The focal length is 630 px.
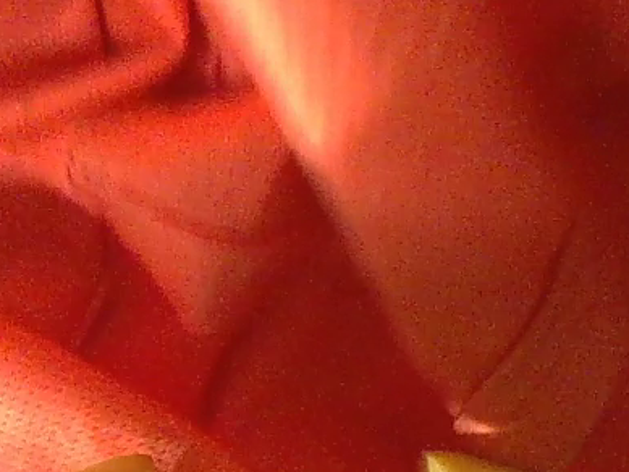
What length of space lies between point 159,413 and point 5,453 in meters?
0.024

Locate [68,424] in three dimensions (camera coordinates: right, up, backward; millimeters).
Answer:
(-37, -28, -92)

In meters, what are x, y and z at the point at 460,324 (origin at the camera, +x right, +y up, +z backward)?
(0.021, -0.013, -0.091)

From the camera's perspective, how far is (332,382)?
10.5 centimetres

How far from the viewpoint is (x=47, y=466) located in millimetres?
92

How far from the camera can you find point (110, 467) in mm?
83

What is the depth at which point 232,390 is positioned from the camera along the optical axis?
0.105 meters

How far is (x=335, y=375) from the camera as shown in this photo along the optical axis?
0.105 metres

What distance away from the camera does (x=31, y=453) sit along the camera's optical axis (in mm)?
92

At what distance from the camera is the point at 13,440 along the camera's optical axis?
0.092m

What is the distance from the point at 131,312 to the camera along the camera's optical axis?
0.107 meters

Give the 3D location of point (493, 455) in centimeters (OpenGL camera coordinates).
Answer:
(2.7, -3.3, -9.6)

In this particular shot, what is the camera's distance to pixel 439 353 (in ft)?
0.305
